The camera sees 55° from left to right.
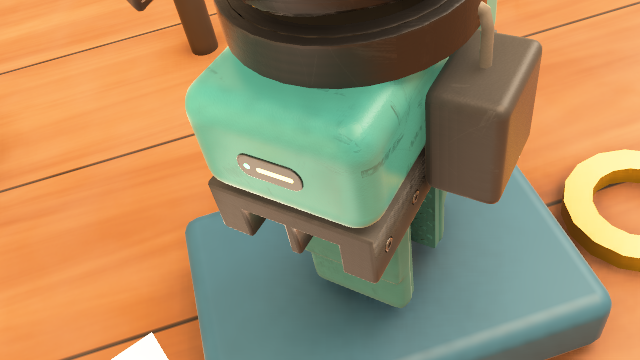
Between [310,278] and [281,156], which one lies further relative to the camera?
[310,278]

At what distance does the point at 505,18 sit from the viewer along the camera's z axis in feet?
1.36

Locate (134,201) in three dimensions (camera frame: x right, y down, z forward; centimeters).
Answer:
(-10.6, 1.2, 35.0)

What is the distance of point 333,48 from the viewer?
5.19 inches

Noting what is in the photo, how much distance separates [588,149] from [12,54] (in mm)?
417

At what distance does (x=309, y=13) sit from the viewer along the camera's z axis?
132 millimetres

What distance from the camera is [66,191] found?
1.193 feet

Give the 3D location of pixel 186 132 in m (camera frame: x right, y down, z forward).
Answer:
(-0.084, -0.030, 0.384)

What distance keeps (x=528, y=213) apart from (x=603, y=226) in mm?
46

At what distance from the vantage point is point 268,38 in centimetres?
13.7

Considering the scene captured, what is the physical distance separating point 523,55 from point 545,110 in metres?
0.21

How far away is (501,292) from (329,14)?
0.15 meters

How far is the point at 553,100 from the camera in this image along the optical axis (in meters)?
0.36

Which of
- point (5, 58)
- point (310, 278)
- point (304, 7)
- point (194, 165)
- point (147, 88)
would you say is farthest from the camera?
point (5, 58)

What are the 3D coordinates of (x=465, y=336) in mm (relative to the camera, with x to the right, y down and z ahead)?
(55, 59, 230)

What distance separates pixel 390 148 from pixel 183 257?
0.665 feet

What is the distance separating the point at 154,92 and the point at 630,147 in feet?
0.97

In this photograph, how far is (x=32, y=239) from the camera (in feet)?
1.12

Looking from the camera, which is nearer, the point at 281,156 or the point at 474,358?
the point at 281,156

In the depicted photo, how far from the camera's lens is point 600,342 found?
257mm

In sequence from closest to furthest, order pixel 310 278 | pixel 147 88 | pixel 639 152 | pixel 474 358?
pixel 474 358 < pixel 310 278 < pixel 639 152 < pixel 147 88

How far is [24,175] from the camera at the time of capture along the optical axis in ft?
1.24

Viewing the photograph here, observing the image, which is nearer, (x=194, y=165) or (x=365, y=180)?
(x=365, y=180)
